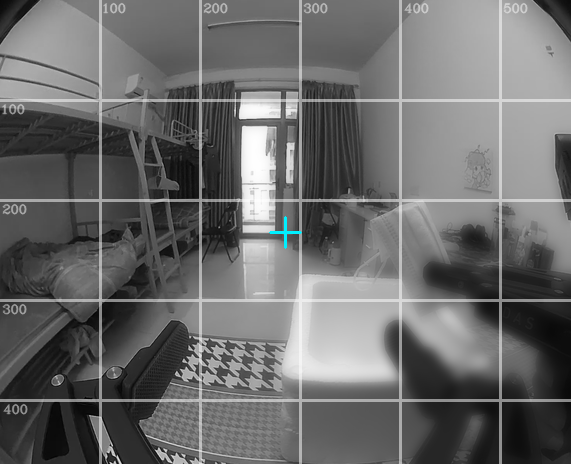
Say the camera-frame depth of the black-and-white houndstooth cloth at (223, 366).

32.7 cm

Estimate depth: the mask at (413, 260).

17.0 cm

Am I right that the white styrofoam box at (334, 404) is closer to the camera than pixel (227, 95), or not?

yes

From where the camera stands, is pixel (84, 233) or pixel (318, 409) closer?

pixel (318, 409)

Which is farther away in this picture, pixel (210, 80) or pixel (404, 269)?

pixel (210, 80)

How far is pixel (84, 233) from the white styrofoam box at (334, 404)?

269.9 cm

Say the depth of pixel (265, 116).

374.7 cm

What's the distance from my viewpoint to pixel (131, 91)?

227.5 cm

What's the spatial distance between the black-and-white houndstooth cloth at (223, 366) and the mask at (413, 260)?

32.2 cm

